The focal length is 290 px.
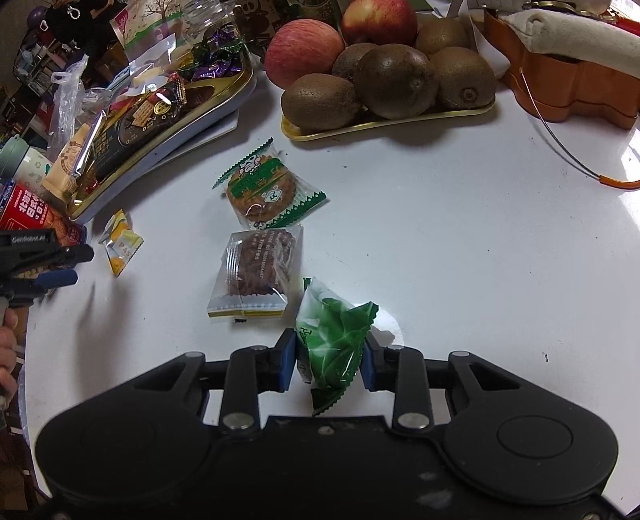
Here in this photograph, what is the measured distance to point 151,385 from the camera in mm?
69

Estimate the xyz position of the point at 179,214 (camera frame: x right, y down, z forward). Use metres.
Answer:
(-0.146, -0.047, 0.265)

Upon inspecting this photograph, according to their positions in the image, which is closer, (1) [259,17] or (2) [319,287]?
(2) [319,287]

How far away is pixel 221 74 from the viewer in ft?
0.818

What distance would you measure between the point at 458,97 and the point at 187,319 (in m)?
0.272

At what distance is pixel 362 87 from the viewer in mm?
191

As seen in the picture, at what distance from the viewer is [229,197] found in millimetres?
220

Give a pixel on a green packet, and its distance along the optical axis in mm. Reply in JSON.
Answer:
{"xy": [332, 344], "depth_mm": 128}

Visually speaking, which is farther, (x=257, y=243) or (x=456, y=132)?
(x=456, y=132)

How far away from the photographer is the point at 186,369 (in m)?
0.078

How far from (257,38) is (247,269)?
29.6 cm

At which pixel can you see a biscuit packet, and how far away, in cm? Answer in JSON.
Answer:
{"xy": [272, 188], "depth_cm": 21.0}

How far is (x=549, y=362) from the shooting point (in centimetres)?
13.1

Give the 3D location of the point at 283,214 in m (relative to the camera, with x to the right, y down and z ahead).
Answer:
(-0.032, -0.034, 0.209)

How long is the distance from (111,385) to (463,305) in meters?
0.312

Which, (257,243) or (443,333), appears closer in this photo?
(443,333)

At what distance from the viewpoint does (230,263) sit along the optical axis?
18.1cm

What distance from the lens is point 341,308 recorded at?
13.8cm

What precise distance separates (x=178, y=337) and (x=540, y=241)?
0.273m

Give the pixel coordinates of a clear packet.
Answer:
[256,276]

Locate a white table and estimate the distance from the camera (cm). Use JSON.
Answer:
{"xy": [460, 240], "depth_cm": 17.6}
